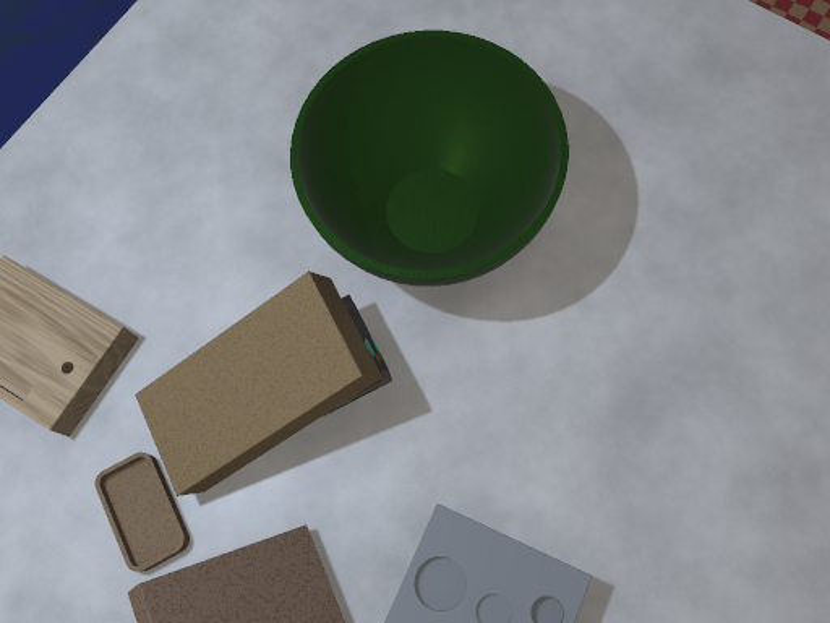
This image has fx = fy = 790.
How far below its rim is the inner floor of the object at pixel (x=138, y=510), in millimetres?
8
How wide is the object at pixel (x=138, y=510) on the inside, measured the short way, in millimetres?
33
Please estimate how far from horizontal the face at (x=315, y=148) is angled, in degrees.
73
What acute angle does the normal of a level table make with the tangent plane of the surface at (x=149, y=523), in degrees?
90
